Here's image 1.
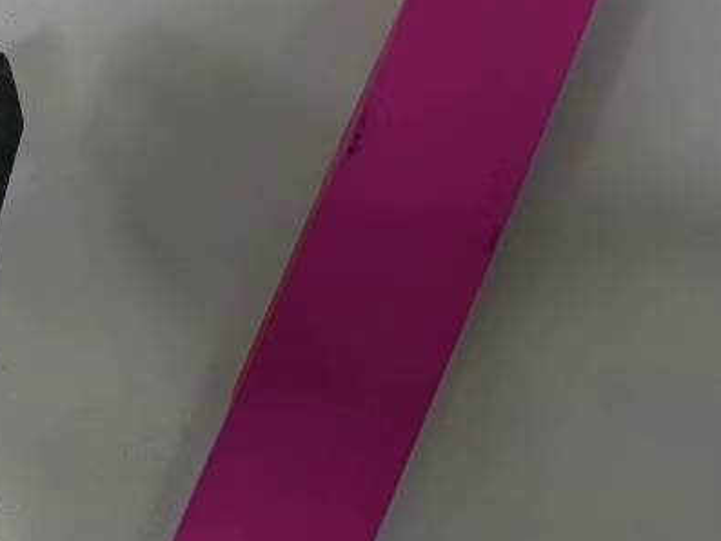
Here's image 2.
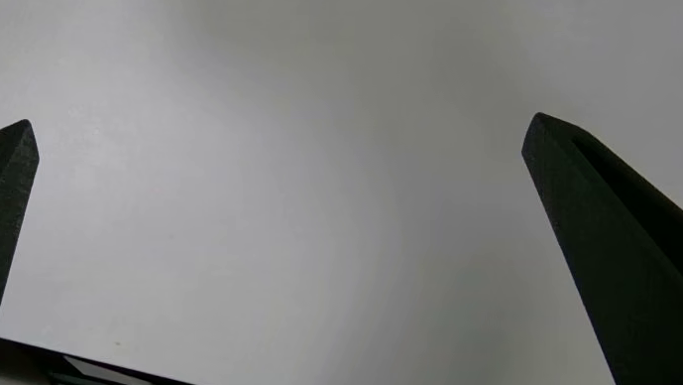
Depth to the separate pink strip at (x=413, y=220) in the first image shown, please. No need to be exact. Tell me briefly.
Estimated at 131 mm.

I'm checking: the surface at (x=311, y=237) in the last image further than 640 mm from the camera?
No

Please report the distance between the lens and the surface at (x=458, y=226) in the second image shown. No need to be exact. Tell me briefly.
It's about 300 mm away.

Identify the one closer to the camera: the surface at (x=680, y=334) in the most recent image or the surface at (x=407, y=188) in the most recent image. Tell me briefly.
The surface at (x=680, y=334) in the most recent image is closer to the camera.

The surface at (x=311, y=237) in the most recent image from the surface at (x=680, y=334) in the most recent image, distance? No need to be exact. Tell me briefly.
I get 205 mm.

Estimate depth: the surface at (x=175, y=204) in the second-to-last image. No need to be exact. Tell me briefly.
Approximately 144 mm.

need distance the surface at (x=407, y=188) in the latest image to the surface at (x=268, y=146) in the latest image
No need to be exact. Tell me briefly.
I'd say 64 mm.

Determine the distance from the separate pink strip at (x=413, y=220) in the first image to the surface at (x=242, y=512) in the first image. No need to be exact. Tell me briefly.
36 mm or so.

